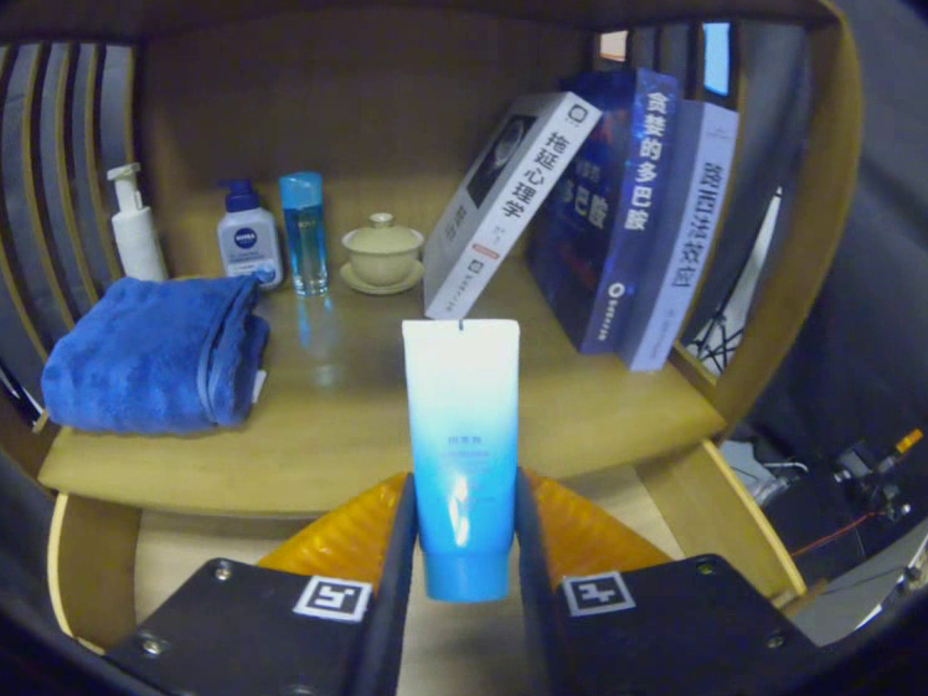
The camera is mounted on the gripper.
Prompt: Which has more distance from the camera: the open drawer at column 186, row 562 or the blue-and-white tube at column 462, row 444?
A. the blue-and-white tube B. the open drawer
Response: B. the open drawer

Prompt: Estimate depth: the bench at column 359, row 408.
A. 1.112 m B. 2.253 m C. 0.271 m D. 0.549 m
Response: C. 0.271 m

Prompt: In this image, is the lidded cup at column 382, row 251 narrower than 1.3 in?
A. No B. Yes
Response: A. No

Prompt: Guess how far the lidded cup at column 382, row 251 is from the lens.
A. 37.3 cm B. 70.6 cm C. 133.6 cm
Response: A. 37.3 cm

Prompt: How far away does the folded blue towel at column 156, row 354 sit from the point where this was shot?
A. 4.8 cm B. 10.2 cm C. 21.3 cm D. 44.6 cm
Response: C. 21.3 cm

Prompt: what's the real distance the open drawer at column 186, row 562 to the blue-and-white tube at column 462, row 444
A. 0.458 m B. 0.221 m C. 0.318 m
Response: C. 0.318 m

